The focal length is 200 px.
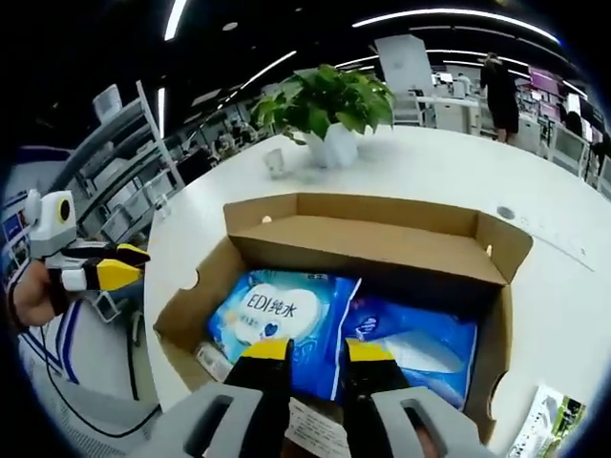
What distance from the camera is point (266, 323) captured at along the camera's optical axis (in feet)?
0.583

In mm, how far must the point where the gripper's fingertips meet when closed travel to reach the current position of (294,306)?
58

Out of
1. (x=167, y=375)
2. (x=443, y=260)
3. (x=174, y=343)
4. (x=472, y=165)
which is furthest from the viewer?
(x=472, y=165)

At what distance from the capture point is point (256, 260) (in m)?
0.241

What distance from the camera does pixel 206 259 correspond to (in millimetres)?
215

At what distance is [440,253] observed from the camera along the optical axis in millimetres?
156

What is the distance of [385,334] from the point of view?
5.22 inches

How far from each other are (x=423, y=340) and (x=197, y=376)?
0.635ft

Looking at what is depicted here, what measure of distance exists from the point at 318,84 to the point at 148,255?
1.520 ft

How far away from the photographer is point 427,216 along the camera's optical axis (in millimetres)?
246

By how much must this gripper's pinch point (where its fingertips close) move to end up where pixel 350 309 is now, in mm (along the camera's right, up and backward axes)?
(19, 1, -32)

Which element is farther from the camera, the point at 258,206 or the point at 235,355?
the point at 258,206

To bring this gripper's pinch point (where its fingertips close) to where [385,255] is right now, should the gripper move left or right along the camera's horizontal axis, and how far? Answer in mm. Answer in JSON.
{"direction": "right", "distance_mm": 45}

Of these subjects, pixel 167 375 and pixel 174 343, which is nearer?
pixel 174 343

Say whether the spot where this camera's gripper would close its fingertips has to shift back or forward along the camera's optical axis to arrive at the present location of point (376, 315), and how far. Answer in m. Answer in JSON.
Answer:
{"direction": "forward", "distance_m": 0.019}

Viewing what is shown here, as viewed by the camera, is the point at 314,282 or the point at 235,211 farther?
the point at 235,211

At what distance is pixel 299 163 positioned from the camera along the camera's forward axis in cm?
67.2

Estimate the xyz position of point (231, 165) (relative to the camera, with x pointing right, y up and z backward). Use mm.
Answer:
(-518, 494, -1114)

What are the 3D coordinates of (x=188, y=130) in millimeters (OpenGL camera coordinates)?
(-3684, 3348, -4340)

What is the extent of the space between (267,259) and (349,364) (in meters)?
0.169

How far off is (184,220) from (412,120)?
3079 millimetres

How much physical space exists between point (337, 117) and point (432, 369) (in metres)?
0.475

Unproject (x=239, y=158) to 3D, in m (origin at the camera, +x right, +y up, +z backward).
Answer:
(-0.506, 0.576, -1.199)

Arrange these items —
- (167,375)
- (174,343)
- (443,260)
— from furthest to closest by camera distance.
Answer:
(167,375) > (174,343) > (443,260)

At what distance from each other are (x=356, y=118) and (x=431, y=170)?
0.724 feet

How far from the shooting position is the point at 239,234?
23.5cm

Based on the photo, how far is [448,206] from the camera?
226mm
